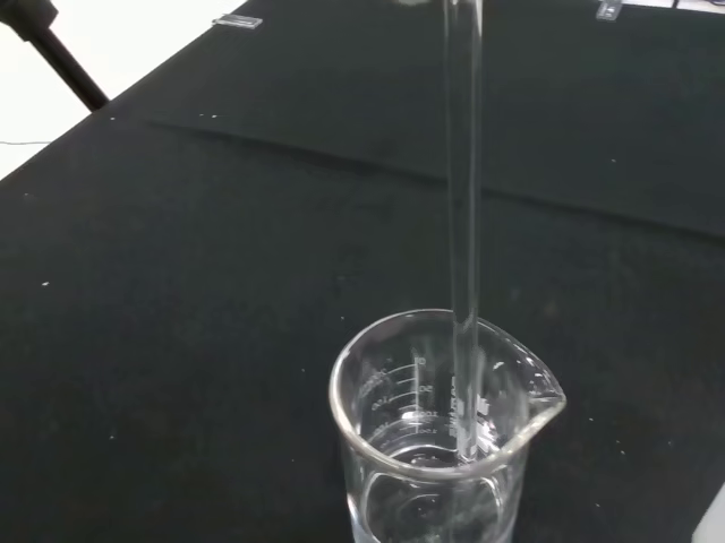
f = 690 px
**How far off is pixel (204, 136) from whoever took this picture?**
522 mm

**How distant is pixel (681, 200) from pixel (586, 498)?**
228 mm

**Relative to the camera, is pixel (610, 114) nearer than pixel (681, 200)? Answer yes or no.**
no

